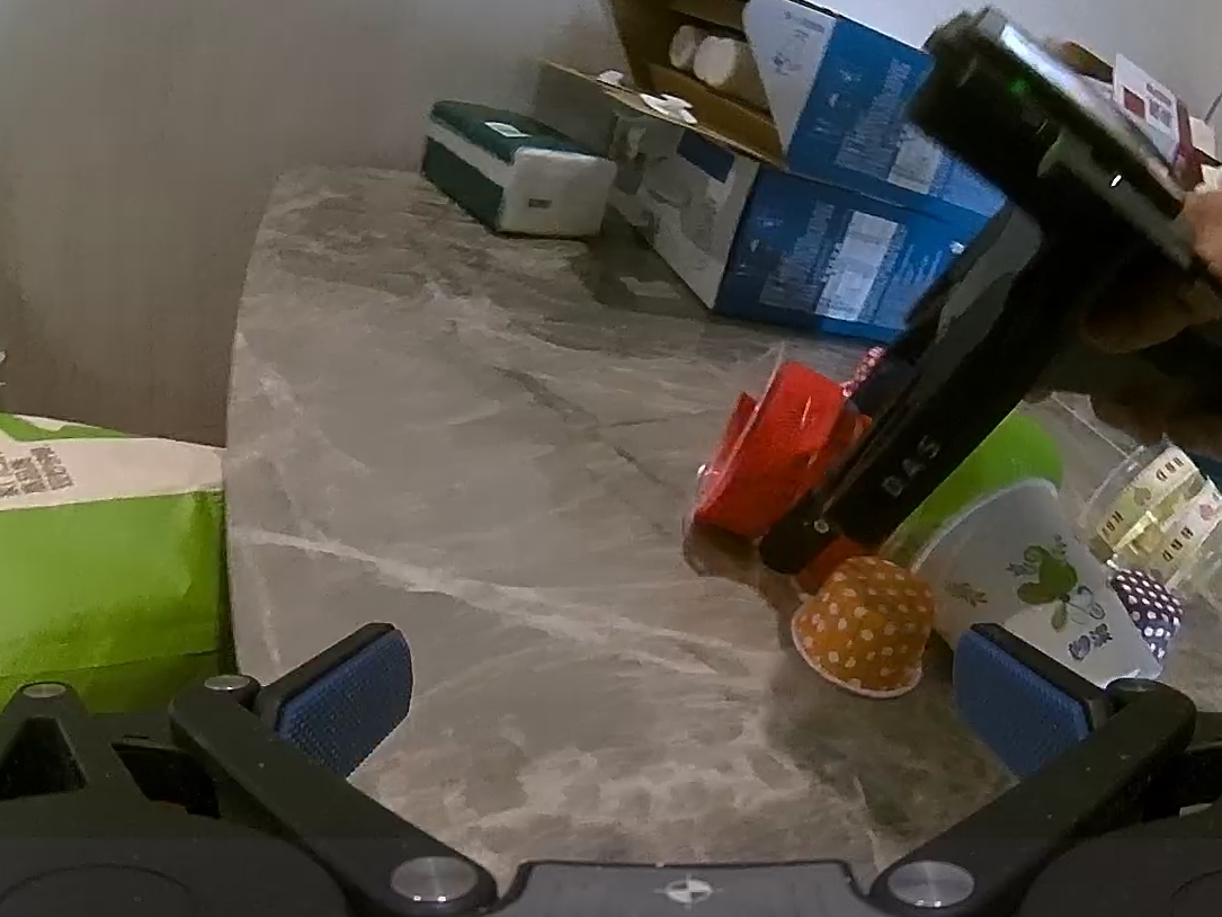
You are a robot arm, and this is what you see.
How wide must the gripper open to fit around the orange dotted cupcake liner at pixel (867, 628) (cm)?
4.5
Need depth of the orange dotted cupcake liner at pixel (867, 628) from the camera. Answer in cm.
26.1
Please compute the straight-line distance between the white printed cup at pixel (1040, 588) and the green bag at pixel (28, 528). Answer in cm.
39.5
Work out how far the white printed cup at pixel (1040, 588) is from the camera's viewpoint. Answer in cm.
25.5
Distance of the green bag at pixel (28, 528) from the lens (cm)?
27.7
